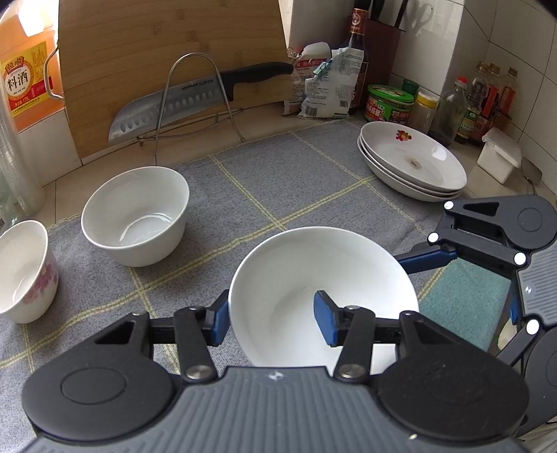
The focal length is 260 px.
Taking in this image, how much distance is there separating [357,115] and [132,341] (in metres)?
0.577

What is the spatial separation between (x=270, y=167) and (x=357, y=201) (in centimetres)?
12.2

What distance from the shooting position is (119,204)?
0.236 meters

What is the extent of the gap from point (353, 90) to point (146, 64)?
1.247 ft

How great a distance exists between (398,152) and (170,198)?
0.345 meters

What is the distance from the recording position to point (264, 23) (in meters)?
0.318

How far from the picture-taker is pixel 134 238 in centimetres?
24.0

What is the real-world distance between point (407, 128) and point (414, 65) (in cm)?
23.8

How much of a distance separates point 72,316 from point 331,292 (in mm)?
226

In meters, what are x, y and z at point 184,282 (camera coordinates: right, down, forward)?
(-0.081, 0.042, 0.218)

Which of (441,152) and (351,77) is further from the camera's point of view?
(351,77)

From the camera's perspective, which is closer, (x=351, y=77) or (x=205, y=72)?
(x=205, y=72)

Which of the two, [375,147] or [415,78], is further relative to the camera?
[415,78]

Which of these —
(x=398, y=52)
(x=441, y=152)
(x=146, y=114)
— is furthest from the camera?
(x=398, y=52)

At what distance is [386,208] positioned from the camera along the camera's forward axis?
308 mm

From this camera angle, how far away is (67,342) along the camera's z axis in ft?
0.517

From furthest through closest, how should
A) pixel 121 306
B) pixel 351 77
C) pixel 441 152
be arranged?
pixel 351 77 > pixel 441 152 > pixel 121 306

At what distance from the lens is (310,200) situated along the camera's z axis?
30.3 cm

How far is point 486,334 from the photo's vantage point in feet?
0.639

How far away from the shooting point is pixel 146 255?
19.5 cm

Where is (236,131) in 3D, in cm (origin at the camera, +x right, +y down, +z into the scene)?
(-6.1, -15.8, 37.6)

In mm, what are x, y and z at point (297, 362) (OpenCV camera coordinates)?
(13, 76, 142)

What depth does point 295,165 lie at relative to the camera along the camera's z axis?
1.147 ft
